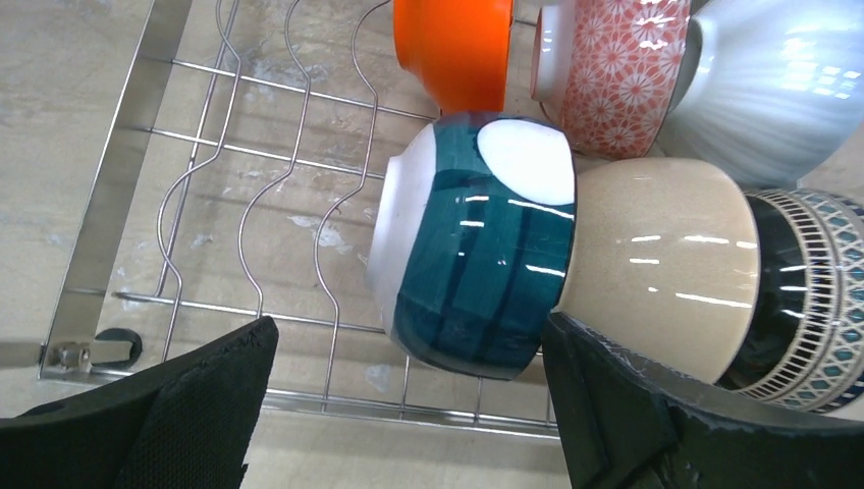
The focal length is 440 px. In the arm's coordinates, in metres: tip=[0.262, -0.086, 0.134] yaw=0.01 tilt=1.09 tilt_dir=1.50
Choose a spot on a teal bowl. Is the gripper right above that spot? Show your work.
Teal bowl: pixel (479, 255)
Where the gripper would land: (415, 322)
Offset right in the picture ≈ 0.018 m
Offset up in the picture ≈ 0.021 m
Picture right, in the arm's axes = (cos(yaw), sin(yaw)) = (cos(0.01), sin(0.01)) = (1.000, 0.010)
Picture up, in the arm's axes = (-sin(yaw), cos(yaw)) = (-0.010, 1.000)
Move = offset right × picture right + offset up × picture up = 0.018 × (1.000, 0.010) + 0.021 × (-0.010, 1.000) = (0.018, 0.021) m
Target = tip + move = (0.262, -0.086) + (0.018, 0.021) = (0.280, -0.065) m
Length of the move = √(0.018² + 0.021²) = 0.028 m
Lined up (within 0.02 m)? 0.028 ≥ 0.02, so no
